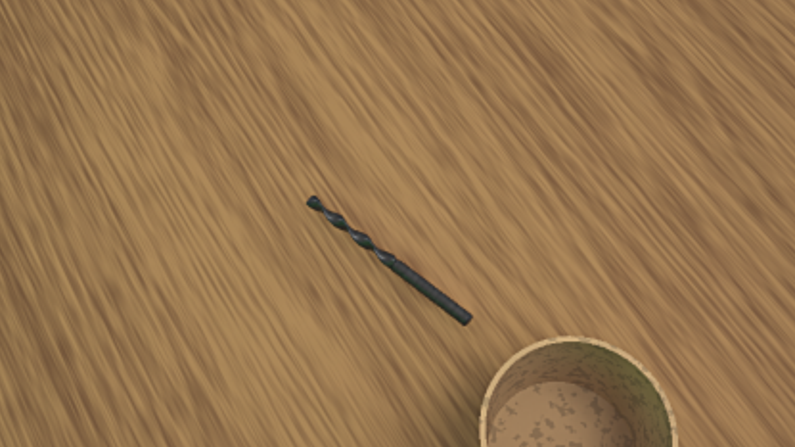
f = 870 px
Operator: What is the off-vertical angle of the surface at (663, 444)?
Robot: 3 deg
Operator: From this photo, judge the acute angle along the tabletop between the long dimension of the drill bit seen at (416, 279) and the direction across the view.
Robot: 40 deg
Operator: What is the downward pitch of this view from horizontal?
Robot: 66 deg
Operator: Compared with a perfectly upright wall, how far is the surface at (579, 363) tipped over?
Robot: 4 deg
